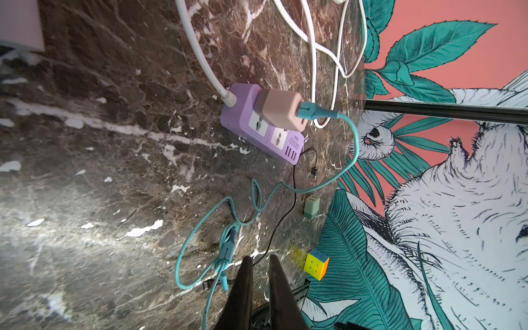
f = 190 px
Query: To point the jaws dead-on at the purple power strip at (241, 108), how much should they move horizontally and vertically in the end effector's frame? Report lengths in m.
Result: 0.018 m left; 0.047 m up.
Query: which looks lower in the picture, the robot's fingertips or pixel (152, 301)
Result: Pixel (152, 301).
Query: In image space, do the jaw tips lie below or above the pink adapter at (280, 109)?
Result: Below.
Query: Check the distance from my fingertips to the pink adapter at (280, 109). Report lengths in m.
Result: 0.126 m.
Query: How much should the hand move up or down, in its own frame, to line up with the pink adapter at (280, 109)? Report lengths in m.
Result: 0.049 m up.
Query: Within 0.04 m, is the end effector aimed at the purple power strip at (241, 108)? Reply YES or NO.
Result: NO.
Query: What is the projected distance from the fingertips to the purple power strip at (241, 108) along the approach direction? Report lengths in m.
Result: 0.129 m.
